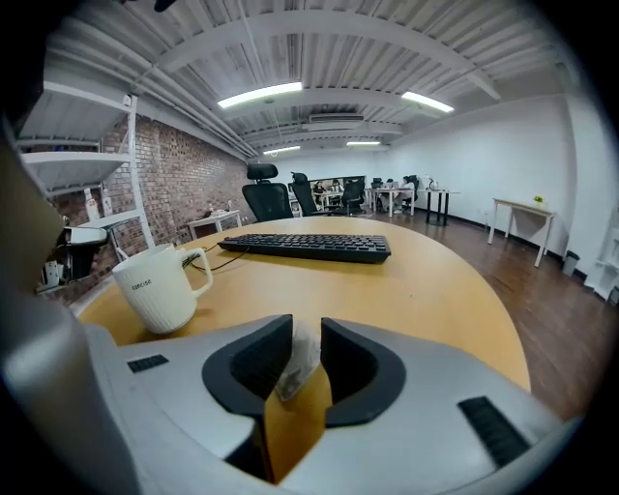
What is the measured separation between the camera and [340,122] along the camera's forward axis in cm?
276.0

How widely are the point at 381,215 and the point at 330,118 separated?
8.865 ft

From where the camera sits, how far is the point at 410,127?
9.437 feet

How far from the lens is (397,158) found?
3.853 metres

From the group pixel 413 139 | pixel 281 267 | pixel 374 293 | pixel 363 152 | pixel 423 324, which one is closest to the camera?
pixel 423 324

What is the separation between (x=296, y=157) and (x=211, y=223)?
3522 millimetres

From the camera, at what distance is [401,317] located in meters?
0.129

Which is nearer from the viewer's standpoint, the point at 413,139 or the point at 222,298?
the point at 222,298

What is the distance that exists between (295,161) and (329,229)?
4865 millimetres

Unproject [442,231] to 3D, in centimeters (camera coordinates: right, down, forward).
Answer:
(240.2, -27.3, 207.4)

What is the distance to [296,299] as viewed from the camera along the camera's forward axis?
183 mm

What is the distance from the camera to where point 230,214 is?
217.6 cm

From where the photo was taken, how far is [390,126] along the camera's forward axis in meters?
3.169

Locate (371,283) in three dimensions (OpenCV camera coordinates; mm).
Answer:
(88, 51, 190)

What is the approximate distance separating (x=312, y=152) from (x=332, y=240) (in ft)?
16.816

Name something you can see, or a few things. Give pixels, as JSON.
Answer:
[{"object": "cup", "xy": [160, 287]}]

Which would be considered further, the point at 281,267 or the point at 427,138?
the point at 427,138

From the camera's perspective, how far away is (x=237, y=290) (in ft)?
0.700
